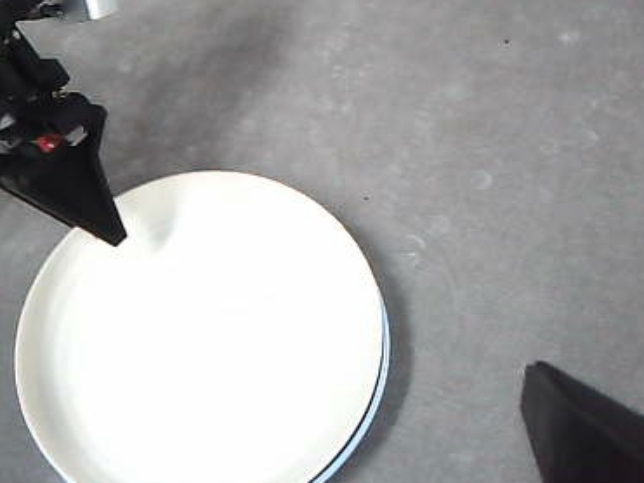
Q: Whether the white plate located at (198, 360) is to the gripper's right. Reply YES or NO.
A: NO
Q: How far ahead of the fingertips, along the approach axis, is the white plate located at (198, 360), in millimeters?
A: That'd be 282 mm.
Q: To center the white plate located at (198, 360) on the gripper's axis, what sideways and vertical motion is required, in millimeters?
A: It's 21 mm to the left and 176 mm down.
